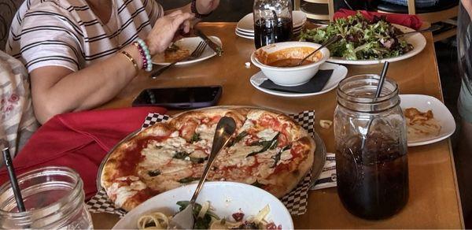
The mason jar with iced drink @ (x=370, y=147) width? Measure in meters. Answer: 0.08 m
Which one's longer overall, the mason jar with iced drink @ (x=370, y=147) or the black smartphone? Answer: It'd be the mason jar with iced drink.
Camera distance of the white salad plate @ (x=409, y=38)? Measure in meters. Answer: I'd say 1.57 m.
